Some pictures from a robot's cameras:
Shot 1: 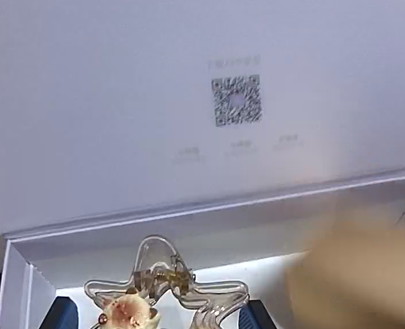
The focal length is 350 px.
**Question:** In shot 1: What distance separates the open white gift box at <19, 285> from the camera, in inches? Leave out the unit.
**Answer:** 5.5

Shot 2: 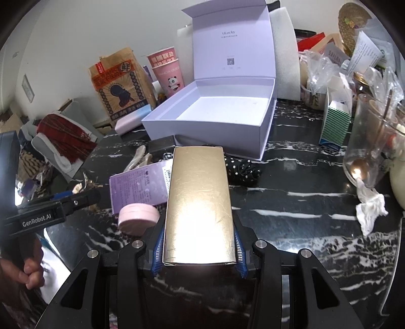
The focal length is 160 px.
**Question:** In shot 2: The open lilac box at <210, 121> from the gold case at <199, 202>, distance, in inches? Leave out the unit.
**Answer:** 5.3

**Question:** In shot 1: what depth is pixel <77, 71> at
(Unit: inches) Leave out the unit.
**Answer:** 4.8

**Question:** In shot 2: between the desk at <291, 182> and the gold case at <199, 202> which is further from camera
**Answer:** desk

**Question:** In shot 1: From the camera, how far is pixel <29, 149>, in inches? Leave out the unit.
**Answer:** 5.1

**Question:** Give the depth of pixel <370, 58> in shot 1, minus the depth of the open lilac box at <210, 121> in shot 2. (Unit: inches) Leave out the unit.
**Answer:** -2.8

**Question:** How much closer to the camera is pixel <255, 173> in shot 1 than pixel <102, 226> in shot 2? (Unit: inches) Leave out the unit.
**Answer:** 2.3

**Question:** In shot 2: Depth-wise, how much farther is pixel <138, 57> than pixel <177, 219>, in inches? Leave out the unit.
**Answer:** 18.8

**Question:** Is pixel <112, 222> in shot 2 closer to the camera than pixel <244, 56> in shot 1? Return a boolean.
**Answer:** false

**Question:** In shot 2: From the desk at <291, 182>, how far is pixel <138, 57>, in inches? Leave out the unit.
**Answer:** 32.1

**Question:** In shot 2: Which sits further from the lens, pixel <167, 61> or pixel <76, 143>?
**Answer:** pixel <76, 143>

